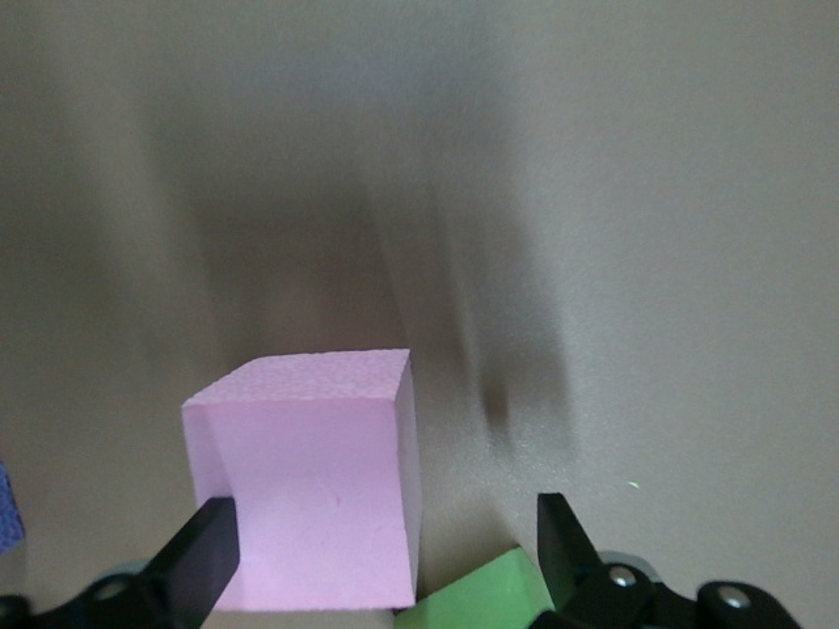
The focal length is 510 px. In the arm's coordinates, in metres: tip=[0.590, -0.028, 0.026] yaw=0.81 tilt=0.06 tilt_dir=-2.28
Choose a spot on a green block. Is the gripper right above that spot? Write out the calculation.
Green block: at (477, 592)
Going straight down, the gripper lands at: (389, 501)
Error right in the picture ≈ 0.030 m
Error up in the picture ≈ -0.046 m
Picture right, in the arm's axes = (cos(yaw), sin(yaw)) = (cos(0.81), sin(0.81)) = (0.689, 0.724)
Picture up, in the arm's axes = (-sin(yaw), cos(yaw)) = (-0.724, 0.689)
Move = error right * picture right + error up * picture up = 0.030 * (0.689, 0.724) + (-0.046) * (-0.724, 0.689) = (0.054, -0.010) m
New position = tip + move = (0.590, -0.028) + (0.054, -0.010) = (0.644, -0.038) m
Distance to move = sqrt(0.054^2 + (-0.010)^2) = 0.055 m
Lined up (within 0.02 m)? 0.055 >= 0.02, so no
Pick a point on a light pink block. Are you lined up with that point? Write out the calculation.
Light pink block: at (313, 478)
Going straight down, the gripper lands at: (389, 501)
Error right in the picture ≈ -0.016 m
Error up in the picture ≈ 0.021 m
Picture right, in the arm's axes = (cos(yaw), sin(yaw)) = (cos(0.81), sin(0.81)) = (0.689, 0.724)
Picture up, in the arm's axes = (-sin(yaw), cos(yaw)) = (-0.724, 0.689)
Move = error right * picture right + error up * picture up = -0.016 * (0.689, 0.724) + 0.021 * (-0.724, 0.689) = (-0.026, 0.003) m
New position = tip + move = (0.590, -0.028) + (-0.026, 0.003) = (0.564, -0.025) m
Distance to move = sqrt((-0.026)^2 + 0.003^2) = 0.026 m
Lined up (within 0.02 m)? 0.026 >= 0.02, so no
